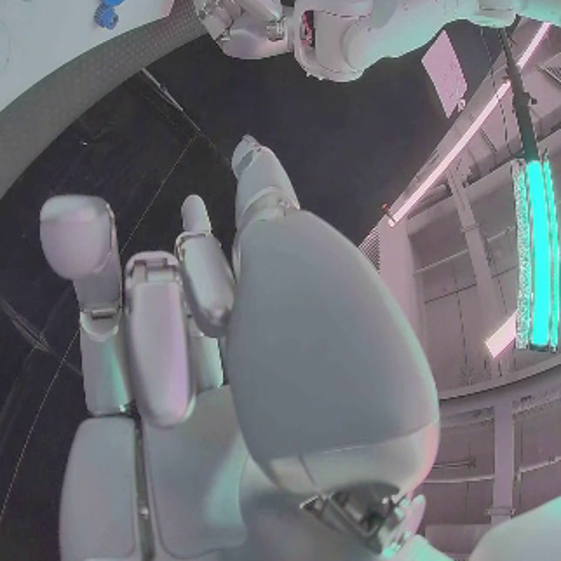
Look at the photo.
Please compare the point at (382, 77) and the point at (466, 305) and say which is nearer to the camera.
the point at (382, 77)
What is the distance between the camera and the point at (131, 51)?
9.2 inches
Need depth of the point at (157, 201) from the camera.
29.3 inches
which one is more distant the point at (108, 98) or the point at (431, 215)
the point at (431, 215)
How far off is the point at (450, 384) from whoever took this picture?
89.0 inches
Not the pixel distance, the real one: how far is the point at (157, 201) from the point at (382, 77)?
40.8 inches
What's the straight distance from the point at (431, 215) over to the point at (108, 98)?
126.8 inches
